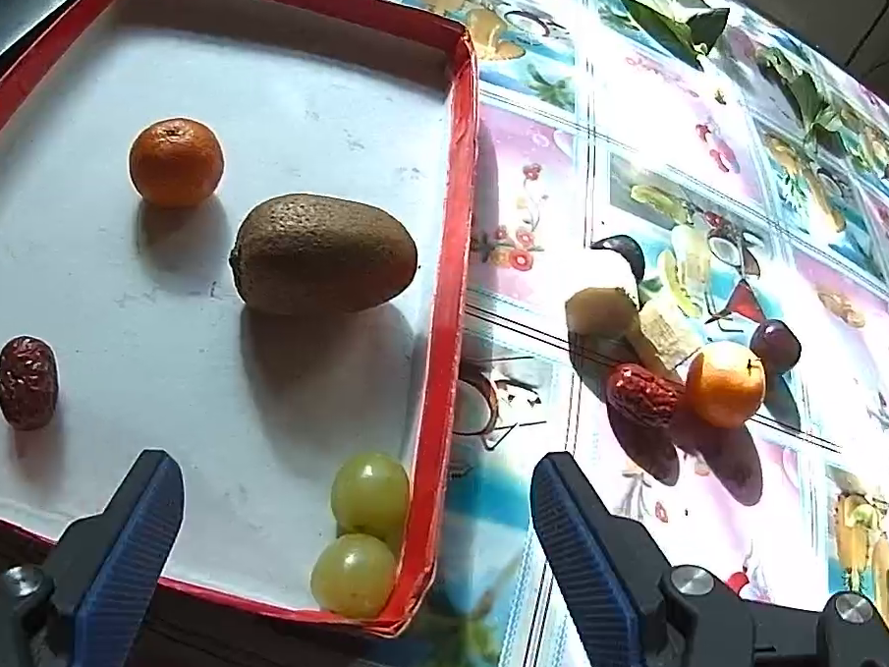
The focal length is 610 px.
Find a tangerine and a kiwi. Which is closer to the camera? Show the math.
Tangerine: at (175, 160), depth ~ 20.7 cm
Kiwi: at (305, 253), depth ~ 18.1 cm
Depths: 18.1 < 20.7
Closer to the camera: kiwi
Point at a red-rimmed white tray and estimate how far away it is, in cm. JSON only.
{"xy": [327, 89], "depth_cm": 28.5}
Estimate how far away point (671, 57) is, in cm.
40.9
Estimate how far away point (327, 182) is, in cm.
25.1
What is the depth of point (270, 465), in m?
0.182
